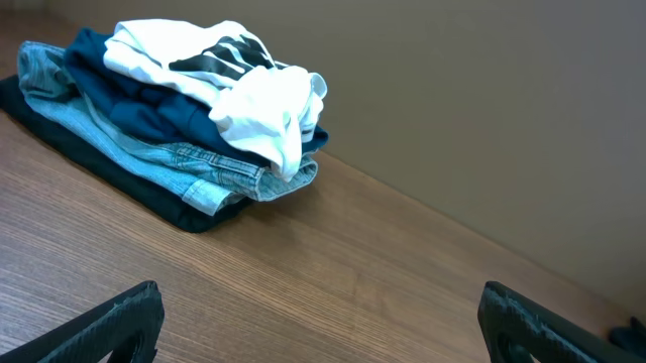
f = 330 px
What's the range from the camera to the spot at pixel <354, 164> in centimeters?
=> 63.2
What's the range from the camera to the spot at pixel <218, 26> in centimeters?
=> 40.9
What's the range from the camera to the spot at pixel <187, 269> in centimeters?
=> 28.4
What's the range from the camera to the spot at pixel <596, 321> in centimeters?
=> 59.4
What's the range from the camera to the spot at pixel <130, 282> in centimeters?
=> 25.1
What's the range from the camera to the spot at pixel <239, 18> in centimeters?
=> 54.0
